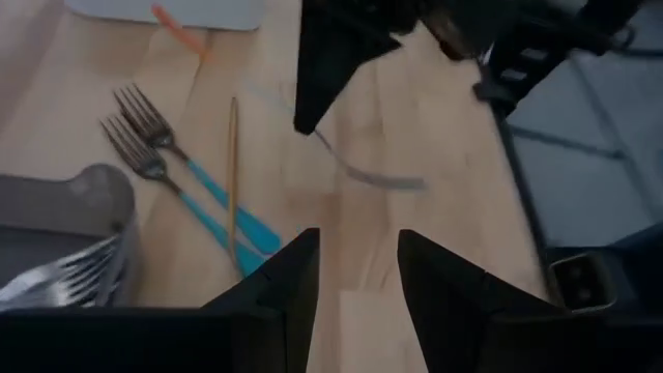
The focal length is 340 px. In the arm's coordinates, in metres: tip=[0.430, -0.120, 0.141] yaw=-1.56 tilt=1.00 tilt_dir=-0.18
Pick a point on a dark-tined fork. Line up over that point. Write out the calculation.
Dark-tined fork: pixel (139, 155)
Spot straight below the gripper: (289, 339)
Error right in the picture ~ -0.123 m
Error up in the picture ~ 0.116 m
Picture right, in the arm's axes = (cos(yaw), sin(yaw)) = (cos(-1.56), sin(-1.56)) = (0.011, -1.000)
Picture up, in the arm's axes = (-sin(yaw), cos(yaw)) = (1.000, 0.011)
Move = error right * picture right + error up * picture up = -0.123 * (0.011, -1.000) + 0.116 * (1.000, 0.011) = (0.115, 0.124) m
New position = tip + move = (0.430, -0.120) + (0.115, 0.124) = (0.545, 0.004) m
Length of the move = sqrt(0.115**2 + 0.124**2) = 0.169 m
Lined up before moving (within 0.02 m)? 0.169 >= 0.02, so no
